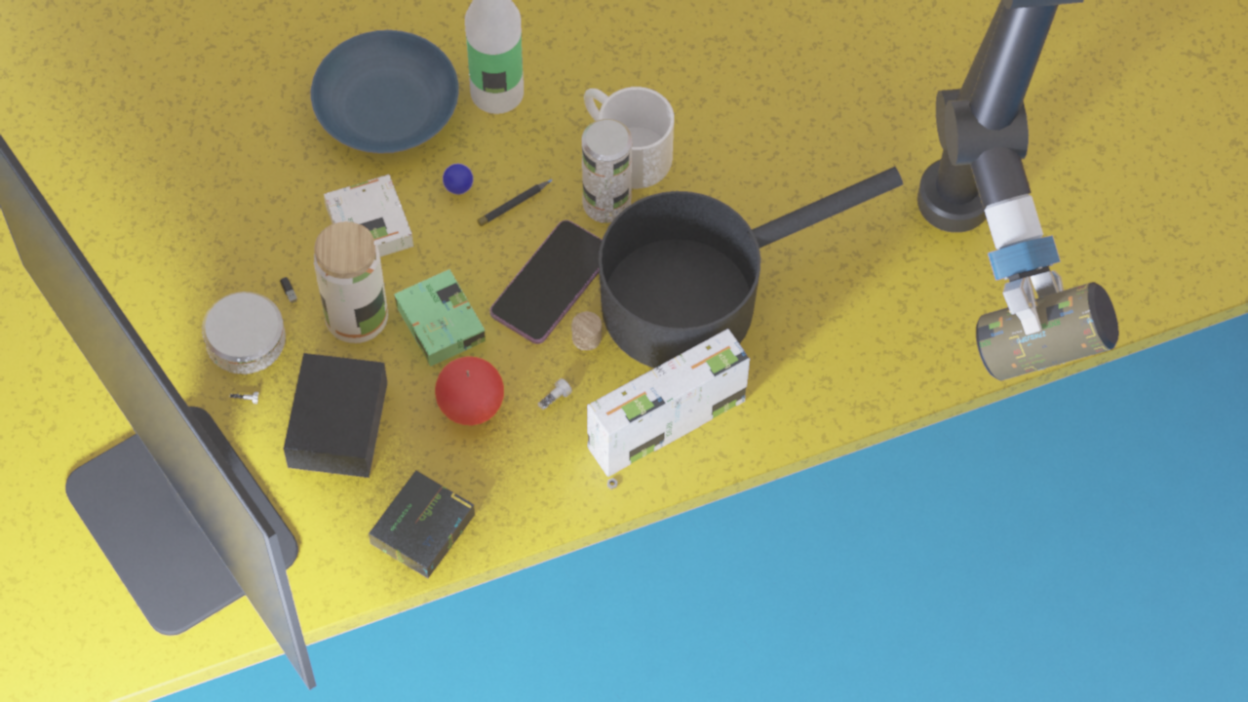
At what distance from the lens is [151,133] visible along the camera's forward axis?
9.516 ft

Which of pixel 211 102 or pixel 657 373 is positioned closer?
pixel 657 373

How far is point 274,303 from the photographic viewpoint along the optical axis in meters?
2.798

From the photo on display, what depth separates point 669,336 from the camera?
269.1 centimetres

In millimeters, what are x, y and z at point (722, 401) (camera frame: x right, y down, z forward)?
(103, 52, 2712)

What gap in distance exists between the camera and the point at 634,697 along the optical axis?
3.257 metres

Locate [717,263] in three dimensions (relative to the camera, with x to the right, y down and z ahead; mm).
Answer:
(101, -95, 2821)

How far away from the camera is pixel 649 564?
3344 mm

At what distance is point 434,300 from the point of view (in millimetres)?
2770

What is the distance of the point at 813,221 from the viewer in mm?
2737

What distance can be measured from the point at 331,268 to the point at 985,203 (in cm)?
66.7

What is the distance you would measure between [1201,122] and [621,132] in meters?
0.674

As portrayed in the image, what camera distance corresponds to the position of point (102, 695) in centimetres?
258.3

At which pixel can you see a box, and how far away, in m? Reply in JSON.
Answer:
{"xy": [421, 524], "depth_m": 2.645}

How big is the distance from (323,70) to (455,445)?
0.481 metres

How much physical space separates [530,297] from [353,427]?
10.02 inches

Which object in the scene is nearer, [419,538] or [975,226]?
[419,538]
